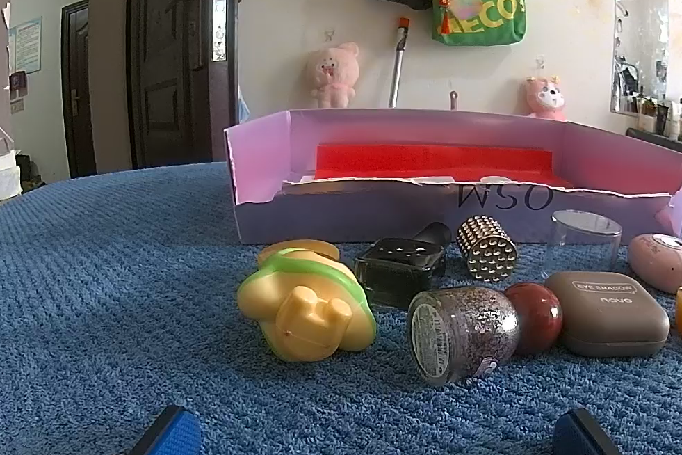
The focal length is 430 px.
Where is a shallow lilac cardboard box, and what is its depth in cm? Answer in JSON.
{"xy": [377, 212], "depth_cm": 23.6}
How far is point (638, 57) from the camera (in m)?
1.326
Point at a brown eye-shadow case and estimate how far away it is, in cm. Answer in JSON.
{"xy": [610, 312], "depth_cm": 14.4}
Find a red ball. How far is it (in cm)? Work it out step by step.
Position in the image: (537, 316)
Opposite edges: (529, 282), (543, 353)
Span in the image = sqrt((543 - 529)^2 + (353 - 282)^2) = 72 px
Actual span ≈ 2.6 cm
Distance = focal length * actual span / span in the image = 430 * 2.6 / 72 = 15.5 cm
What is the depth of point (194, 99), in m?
0.833
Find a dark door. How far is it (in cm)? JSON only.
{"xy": [183, 7], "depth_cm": 76.0}
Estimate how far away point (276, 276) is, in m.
0.136
